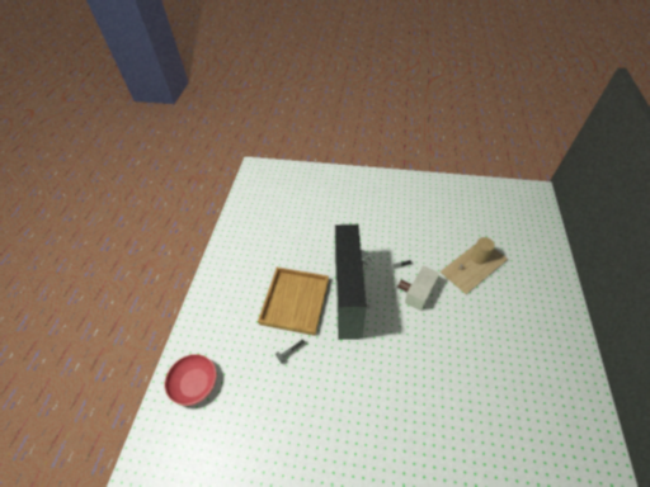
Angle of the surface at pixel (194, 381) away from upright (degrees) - 90 deg
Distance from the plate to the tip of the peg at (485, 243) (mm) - 65 mm
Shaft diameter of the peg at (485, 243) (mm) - 45 mm
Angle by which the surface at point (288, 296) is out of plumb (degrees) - 90 deg
